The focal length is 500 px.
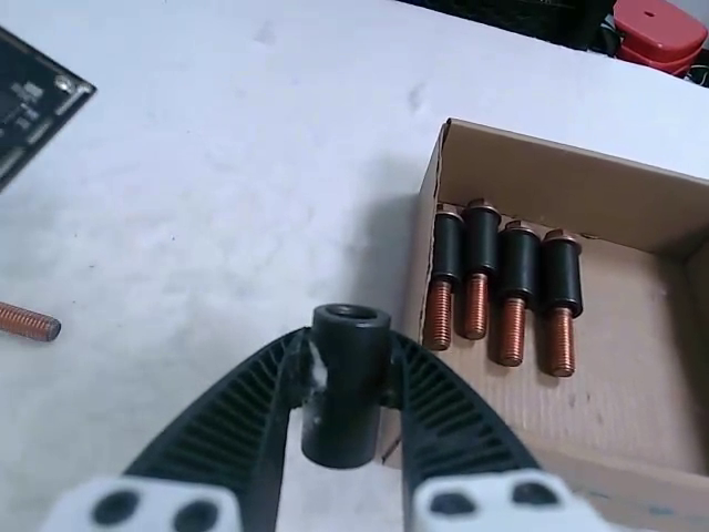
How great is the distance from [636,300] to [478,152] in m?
0.108

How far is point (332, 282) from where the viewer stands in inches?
9.06

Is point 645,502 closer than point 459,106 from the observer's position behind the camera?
Yes

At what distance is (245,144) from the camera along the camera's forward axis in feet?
0.906

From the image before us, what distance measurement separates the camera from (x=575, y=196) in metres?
0.253

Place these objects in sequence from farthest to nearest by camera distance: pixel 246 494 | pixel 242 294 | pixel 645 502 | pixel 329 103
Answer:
pixel 329 103 > pixel 242 294 > pixel 645 502 > pixel 246 494

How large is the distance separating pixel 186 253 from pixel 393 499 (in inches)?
5.37

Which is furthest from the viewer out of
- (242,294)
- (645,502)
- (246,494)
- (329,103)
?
(329,103)

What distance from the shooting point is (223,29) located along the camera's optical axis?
34.2 centimetres

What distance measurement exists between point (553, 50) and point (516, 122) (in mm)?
109

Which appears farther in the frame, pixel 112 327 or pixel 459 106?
pixel 459 106

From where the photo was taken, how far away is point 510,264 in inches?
9.22

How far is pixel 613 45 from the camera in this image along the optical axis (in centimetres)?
62.8

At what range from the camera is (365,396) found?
0.403ft

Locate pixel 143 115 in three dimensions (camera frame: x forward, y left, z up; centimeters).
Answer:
(27.8, 12.3, 8.3)

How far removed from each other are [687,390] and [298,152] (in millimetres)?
224

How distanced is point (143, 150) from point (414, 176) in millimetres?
146

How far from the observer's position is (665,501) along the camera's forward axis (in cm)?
16.7

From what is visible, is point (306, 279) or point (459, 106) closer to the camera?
point (306, 279)

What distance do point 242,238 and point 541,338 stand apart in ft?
0.480

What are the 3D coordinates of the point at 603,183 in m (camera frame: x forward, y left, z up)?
(0.245, -0.116, 0.040)

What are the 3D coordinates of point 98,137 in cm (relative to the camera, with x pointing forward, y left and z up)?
(26.3, 14.0, 6.7)

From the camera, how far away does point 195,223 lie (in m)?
0.238
